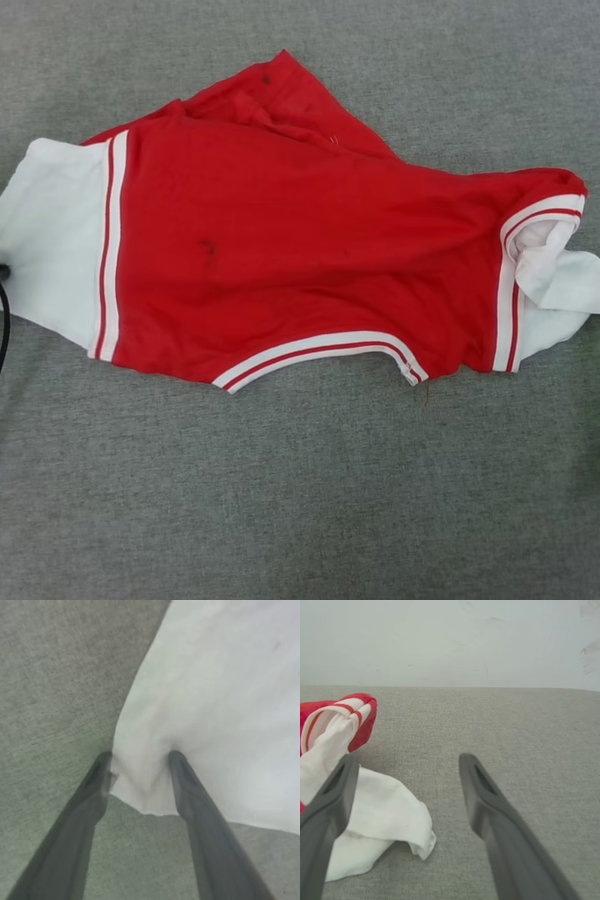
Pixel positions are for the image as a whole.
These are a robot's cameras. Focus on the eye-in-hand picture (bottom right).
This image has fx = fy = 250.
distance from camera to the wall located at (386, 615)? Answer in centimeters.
45.9
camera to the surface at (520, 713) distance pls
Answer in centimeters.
32.5
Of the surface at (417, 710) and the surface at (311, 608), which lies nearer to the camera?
surface at (417, 710)
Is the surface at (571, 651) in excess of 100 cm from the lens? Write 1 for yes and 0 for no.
0
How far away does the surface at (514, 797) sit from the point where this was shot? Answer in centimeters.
20.8
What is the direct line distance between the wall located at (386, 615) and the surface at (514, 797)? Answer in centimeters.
42.2
